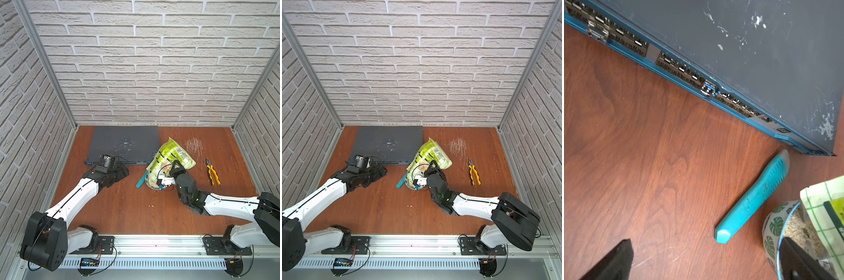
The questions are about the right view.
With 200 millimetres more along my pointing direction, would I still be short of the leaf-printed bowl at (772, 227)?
No.

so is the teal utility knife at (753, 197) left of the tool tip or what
No.

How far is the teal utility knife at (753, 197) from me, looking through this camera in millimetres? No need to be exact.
Approximately 219 millimetres.

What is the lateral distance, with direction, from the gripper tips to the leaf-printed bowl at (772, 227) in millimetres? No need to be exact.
Something like 83 millimetres to the right.

